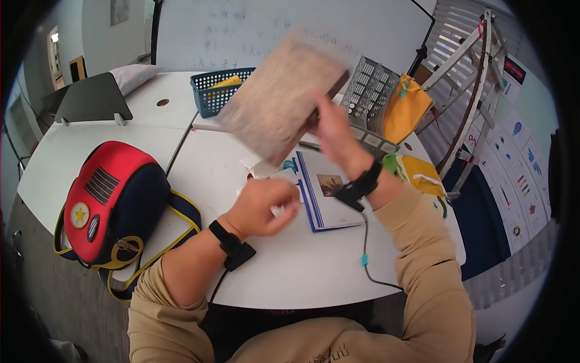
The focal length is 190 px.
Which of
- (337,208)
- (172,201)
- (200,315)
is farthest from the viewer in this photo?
(337,208)

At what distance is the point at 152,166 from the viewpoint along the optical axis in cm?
33.4

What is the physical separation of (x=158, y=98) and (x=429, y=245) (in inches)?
41.15

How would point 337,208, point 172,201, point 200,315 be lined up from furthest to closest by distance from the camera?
point 337,208, point 172,201, point 200,315

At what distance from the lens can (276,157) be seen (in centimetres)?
34.7

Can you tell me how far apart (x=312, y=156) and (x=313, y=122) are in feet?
0.673

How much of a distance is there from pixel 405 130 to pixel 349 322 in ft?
2.130

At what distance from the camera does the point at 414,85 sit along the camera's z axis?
0.491m

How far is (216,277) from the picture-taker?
11.89 inches

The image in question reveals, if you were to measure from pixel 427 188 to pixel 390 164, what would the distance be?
16.2cm

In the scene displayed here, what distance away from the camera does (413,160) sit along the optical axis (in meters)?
0.532

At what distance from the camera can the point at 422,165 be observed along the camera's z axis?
51.7 cm

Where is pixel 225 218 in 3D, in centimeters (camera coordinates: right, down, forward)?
(-10.5, 7.9, 33.2)

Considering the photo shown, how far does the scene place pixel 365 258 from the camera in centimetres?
36.3

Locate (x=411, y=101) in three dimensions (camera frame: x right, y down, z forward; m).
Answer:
(0.491, -0.284, 0.525)

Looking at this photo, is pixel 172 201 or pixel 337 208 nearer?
pixel 172 201

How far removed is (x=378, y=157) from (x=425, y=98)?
302 millimetres

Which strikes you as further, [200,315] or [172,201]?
[172,201]

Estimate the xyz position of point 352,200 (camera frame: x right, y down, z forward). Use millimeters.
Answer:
(137, 46, 335)

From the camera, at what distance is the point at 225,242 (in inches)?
12.00

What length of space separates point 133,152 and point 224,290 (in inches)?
15.27

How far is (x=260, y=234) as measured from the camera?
0.309 m
